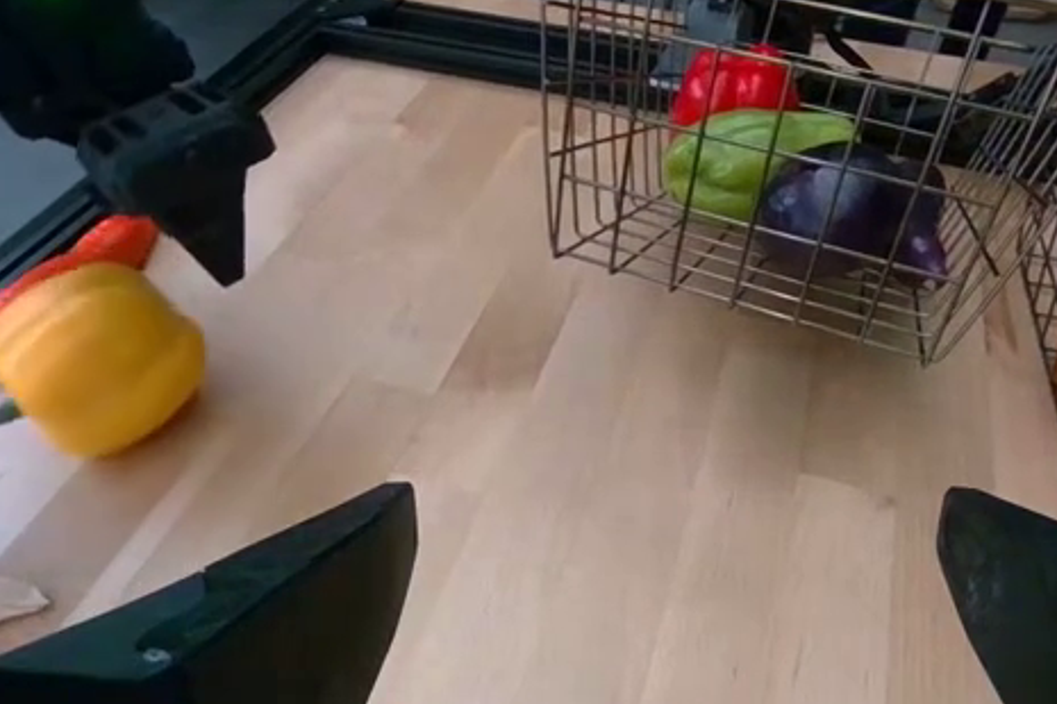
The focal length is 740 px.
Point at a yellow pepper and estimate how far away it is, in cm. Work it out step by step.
Pixel: (92, 350)
Endpoints: (61, 448), (119, 266)
Size in the image = √((119 − 61)² + (448 − 266)²) = 191 px
Actual size ≈ 8.5 cm
Depth = focal length × actual size / size in the image = 740 × 8.5 / 191 = 32.9 cm
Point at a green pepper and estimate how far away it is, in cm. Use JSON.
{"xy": [733, 169], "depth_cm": 36.5}
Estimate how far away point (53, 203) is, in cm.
43.6
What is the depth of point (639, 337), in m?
0.404
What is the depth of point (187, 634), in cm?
6.3
